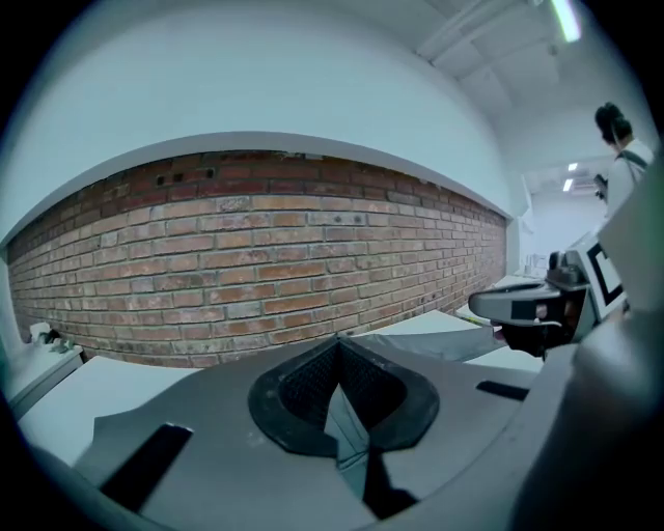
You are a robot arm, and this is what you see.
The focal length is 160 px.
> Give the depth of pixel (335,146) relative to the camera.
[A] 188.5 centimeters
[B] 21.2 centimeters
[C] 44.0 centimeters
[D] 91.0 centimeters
C
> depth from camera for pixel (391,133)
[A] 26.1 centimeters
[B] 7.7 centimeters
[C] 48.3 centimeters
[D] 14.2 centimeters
C
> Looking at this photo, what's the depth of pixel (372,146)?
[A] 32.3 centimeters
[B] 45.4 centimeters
B
